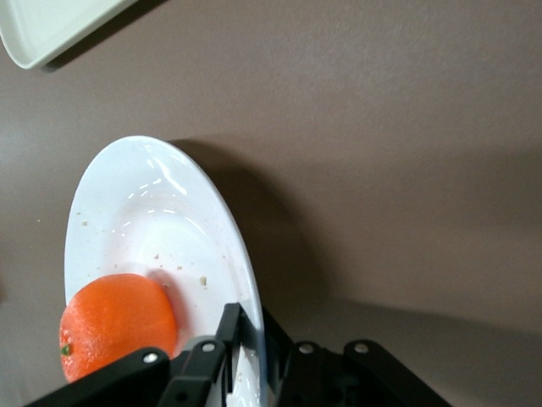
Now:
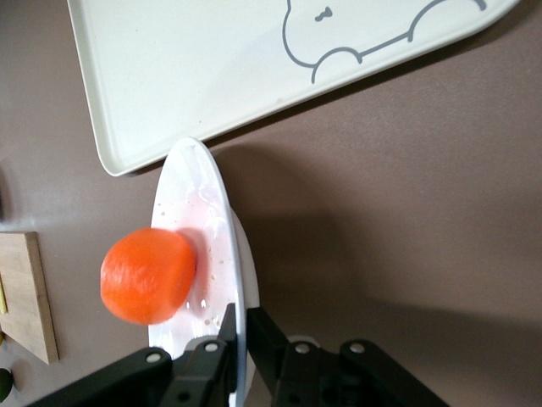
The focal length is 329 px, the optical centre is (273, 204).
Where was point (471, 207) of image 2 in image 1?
[486, 55]
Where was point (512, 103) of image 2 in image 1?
out of view
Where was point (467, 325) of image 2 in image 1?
[462, 217]
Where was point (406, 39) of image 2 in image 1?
out of view
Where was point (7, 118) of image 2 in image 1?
out of view
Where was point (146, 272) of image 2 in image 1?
moved
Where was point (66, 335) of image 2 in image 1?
[0, 277]
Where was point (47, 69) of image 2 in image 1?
out of view
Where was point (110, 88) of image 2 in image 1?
out of view
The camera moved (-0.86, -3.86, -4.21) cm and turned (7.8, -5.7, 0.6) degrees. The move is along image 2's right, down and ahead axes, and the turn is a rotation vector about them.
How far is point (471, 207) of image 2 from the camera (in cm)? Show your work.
Match in image 1: (486, 55)
Lens distortion: small
With the camera's turn undone = (486, 55) rotated by (-7.8, 5.7, -0.6) degrees = (521, 95)
Disparity in y = 95 - 207 = -112 px
Pixels from centre = 95 - 204 = -109 px
Depth = (focal length · move down - pixels from centre · move ahead) / disparity = (329 · (-3.86) - (-109) · (-4.21)) / (-112) = (-1269.94 - 458.89) / (-112) = -1728.83 / (-112) = 15.4 cm
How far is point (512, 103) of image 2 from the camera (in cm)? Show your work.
Match in image 1: out of view, so can't triangulate
Depth by eye ≈ 13.8 cm
